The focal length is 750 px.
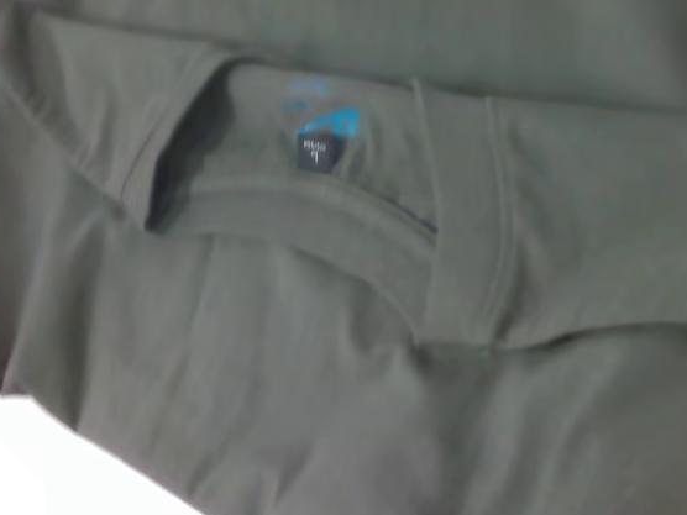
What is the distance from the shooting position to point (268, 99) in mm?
308

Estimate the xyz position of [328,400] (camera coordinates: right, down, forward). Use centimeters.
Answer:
(-0.6, 5.2, 27.0)

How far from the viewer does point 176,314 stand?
0.324m

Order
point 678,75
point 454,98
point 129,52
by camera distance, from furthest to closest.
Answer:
point 129,52
point 454,98
point 678,75

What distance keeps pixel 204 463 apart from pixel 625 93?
0.200 meters

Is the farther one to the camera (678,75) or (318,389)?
(318,389)

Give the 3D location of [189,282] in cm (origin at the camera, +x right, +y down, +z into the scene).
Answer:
(-6.6, 1.1, 32.5)

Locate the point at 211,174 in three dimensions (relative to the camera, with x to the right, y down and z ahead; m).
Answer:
(-0.056, -0.035, 0.322)

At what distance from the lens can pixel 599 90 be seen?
0.232 meters

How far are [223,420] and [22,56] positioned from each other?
0.246 m

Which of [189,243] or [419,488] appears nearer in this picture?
[419,488]

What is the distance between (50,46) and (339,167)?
210 millimetres

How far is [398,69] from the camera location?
0.280m

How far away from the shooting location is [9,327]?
1.290ft

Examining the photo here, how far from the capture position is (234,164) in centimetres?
31.6

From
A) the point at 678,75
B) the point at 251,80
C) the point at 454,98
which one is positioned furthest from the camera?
the point at 251,80

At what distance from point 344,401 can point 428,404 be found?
35mm

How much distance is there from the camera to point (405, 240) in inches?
10.32

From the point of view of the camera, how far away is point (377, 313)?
0.888ft

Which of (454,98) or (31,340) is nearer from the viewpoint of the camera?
(454,98)

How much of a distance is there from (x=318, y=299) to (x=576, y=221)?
100mm

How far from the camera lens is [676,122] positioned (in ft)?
0.722

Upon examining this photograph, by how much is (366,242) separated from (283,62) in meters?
0.092
